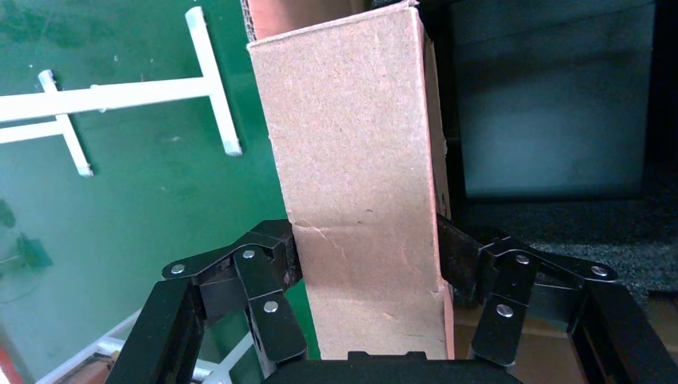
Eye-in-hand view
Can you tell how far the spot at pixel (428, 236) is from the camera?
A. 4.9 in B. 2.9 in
A.
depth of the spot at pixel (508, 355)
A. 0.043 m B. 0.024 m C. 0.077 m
C.
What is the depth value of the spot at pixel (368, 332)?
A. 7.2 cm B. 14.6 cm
B.
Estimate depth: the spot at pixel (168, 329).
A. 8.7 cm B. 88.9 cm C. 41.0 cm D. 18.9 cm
A.
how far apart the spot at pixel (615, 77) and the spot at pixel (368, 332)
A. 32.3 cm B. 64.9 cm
A.
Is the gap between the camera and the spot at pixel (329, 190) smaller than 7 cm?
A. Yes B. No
B.
